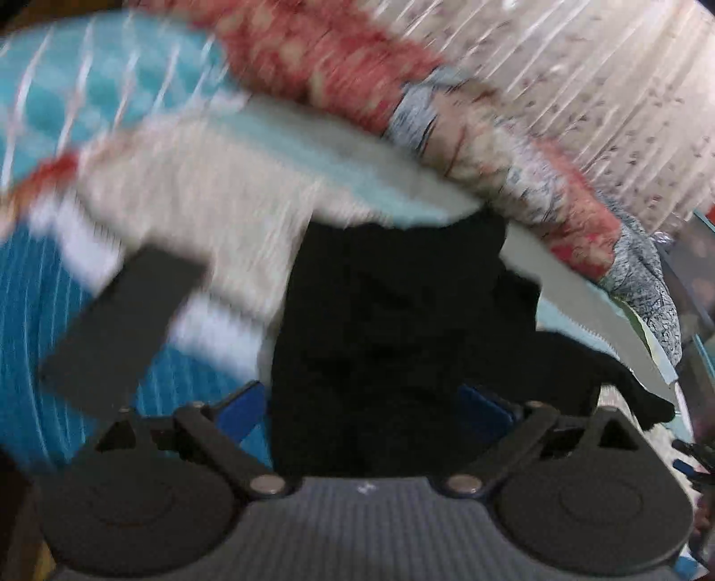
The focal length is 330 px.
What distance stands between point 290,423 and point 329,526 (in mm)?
169

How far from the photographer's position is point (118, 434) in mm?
73

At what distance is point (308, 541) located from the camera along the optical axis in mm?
45

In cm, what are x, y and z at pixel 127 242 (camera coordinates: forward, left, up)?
(23.7, 21.0, 5.8)

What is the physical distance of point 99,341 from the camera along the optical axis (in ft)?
0.572

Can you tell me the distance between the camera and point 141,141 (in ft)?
1.113

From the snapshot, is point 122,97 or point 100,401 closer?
point 100,401

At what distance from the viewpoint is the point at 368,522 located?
50mm

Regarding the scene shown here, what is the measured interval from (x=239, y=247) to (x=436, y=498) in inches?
12.04

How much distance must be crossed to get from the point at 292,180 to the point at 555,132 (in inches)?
48.65

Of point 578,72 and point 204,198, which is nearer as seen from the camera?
point 204,198

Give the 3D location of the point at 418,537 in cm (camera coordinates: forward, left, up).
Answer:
(4.6, -0.9, -3.8)

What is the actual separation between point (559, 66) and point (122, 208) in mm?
1488

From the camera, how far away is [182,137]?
0.395 meters

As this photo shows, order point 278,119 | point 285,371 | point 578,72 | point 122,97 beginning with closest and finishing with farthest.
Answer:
point 285,371 → point 122,97 → point 278,119 → point 578,72

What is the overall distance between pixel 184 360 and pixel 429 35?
4.366 ft

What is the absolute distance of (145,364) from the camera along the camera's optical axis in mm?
186

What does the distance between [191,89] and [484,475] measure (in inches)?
26.98

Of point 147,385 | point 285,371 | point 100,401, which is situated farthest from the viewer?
point 285,371

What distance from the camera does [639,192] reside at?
45.33 inches

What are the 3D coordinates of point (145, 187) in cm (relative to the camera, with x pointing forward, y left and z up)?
(29.3, 24.2, 13.4)

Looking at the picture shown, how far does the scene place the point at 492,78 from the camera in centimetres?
100.7

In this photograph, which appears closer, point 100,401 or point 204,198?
point 100,401
